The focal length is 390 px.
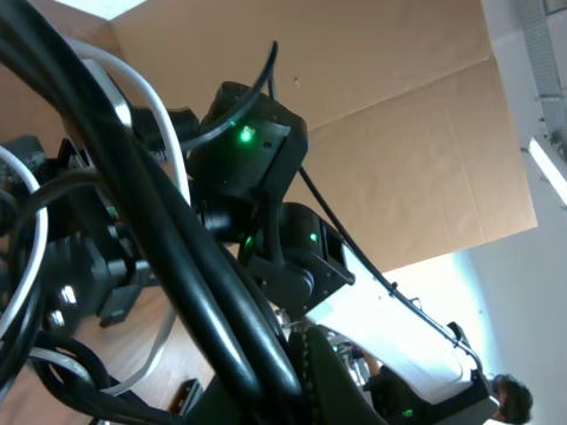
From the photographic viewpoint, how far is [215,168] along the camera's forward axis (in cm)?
25.4

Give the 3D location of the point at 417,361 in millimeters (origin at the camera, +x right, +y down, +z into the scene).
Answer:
(123, 137, 349)

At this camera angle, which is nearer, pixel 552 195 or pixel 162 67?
pixel 162 67

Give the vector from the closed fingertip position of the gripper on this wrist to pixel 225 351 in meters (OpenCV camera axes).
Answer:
(-0.009, -0.011, -0.031)

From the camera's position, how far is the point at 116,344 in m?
0.577

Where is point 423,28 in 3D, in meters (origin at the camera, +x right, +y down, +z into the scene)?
(0.296, -0.389, 0.807)

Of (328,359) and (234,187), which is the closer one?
(328,359)

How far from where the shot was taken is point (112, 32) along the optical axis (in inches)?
35.04

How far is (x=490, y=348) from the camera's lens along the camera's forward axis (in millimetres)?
3826

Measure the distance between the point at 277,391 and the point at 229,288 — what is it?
2.0 cm

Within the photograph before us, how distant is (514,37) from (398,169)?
9.603 feet

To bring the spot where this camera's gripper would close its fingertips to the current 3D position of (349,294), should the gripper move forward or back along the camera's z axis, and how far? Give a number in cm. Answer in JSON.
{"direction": "forward", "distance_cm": 20.9}

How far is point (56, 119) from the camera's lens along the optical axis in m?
0.617

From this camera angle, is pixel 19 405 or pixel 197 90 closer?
pixel 19 405

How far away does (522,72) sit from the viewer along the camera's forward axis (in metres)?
3.083

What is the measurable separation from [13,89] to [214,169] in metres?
0.480

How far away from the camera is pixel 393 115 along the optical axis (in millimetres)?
874

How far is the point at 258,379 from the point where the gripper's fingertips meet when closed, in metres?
0.029

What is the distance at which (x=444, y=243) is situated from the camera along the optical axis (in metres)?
0.948

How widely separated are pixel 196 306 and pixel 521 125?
12.458ft

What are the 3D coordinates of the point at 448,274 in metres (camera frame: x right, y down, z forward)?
(1.576, 0.594, 3.655)

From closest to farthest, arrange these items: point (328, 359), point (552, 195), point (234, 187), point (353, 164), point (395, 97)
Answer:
point (328, 359) → point (234, 187) → point (395, 97) → point (353, 164) → point (552, 195)

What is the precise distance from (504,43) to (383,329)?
138.21 inches

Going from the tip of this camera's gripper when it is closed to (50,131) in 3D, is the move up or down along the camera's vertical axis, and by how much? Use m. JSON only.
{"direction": "up", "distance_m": 0.160}

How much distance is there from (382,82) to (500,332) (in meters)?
3.780

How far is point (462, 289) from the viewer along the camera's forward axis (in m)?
3.682

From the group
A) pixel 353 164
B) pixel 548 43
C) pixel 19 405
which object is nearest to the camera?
pixel 19 405
